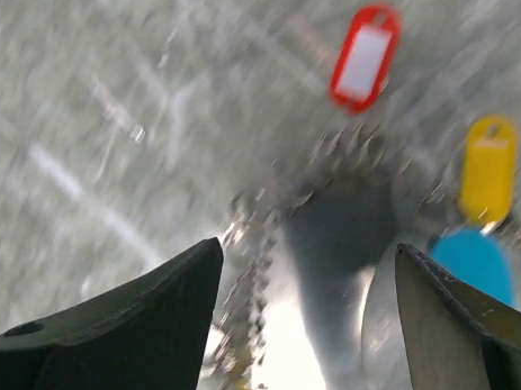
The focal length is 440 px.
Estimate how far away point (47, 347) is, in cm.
5.8
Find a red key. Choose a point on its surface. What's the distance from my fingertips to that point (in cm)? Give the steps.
Where the fingertips would meet: at (306, 249), depth ≈ 14.9 cm
Red key: at (374, 34), depth ≈ 19.4 cm
Forward = object depth − fingertip depth = 19.4 − 14.9 = 4.5 cm
Right of the fingertips ≈ 2.8 cm
Down from the fingertips ≈ -9.0 cm
Distance = √(forward² + right² + down²) = √(4.5² + 2.8² + (-9.0)²) = 10.4 cm
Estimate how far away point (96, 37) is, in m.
0.20
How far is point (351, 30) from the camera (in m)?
0.20
